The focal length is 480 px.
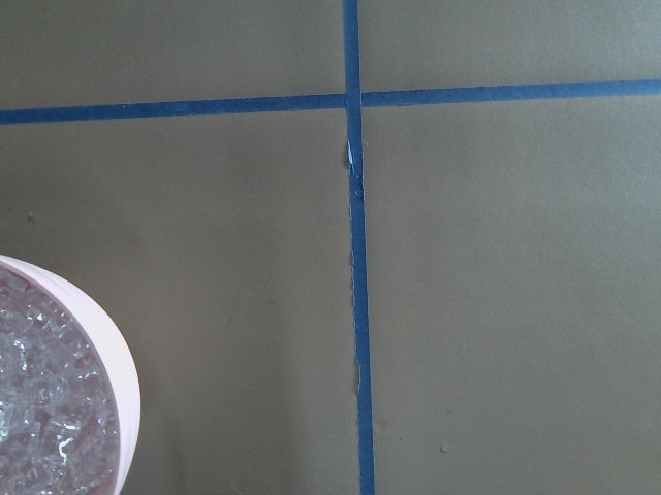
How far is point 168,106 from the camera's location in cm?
33.9

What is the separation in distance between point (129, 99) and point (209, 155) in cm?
6.9

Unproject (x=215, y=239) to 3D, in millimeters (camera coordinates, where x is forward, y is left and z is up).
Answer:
(341, 83, 4)

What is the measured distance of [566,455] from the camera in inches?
13.39

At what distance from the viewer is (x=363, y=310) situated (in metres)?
0.340

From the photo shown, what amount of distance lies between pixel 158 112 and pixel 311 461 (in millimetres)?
272

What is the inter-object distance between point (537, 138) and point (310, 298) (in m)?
0.196

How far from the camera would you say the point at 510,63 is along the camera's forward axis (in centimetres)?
33.5

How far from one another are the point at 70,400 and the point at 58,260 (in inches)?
4.03

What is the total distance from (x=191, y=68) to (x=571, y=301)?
316mm

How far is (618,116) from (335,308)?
241 mm

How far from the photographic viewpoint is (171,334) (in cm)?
34.2

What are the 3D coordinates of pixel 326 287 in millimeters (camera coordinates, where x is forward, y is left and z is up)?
(340, 3, -29)

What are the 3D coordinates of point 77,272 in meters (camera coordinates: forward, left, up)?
(0.343, 0.182, -0.019)

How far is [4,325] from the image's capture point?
11.79 inches

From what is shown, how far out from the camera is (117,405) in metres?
0.249

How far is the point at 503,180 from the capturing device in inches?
13.26

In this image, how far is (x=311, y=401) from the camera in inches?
13.46
